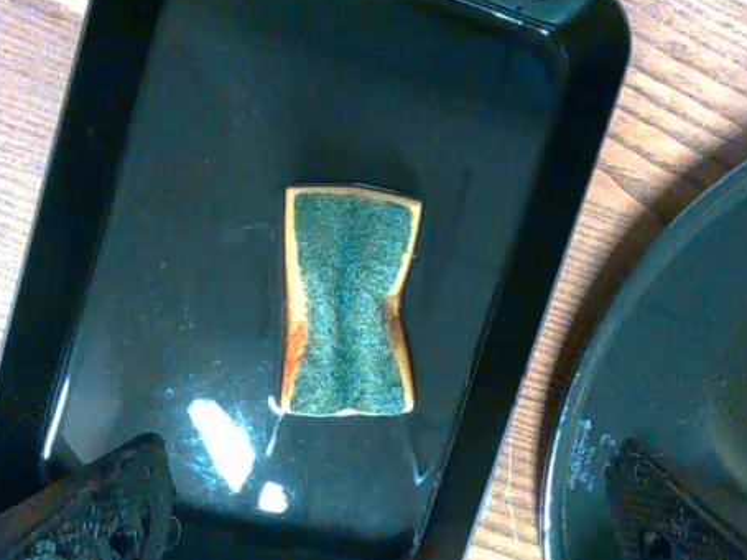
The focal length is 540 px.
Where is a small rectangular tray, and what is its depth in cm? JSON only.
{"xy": [56, 226], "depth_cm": 19.5}
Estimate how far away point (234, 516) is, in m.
0.241
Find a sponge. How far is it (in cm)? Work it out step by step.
Position in the image: (351, 300)
Opposite edges: (348, 415), (354, 186)
Size in the image = √((354 - 348)² + (415 - 186)²) = 229 px
Actual size ≈ 9.5 cm
Distance from the camera = focal length · actual size / size in the image = 540 · 9.5 / 229 = 22.4 cm
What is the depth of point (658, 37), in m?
0.242
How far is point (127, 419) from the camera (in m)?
0.232
